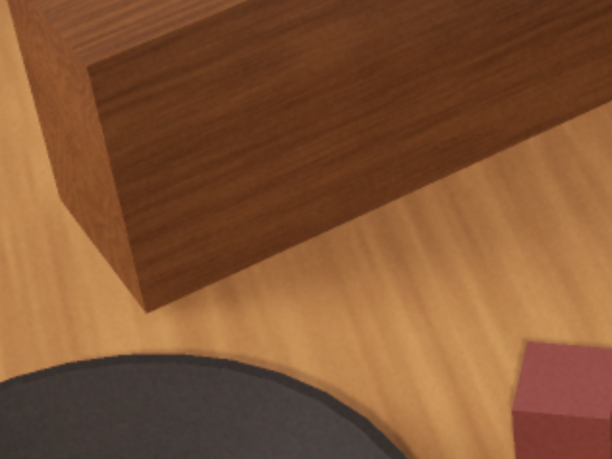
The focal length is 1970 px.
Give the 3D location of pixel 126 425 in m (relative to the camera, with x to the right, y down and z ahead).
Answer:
(-0.040, 0.044, 0.444)

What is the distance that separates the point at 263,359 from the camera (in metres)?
0.474

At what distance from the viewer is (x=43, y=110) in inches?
19.76

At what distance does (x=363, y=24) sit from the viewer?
1.555 ft

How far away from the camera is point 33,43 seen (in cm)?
48.0

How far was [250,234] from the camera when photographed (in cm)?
49.4

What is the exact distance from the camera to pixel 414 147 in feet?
1.658

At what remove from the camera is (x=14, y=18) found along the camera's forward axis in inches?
19.20

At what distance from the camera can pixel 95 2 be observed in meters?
0.459

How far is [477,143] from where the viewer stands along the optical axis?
0.516 meters
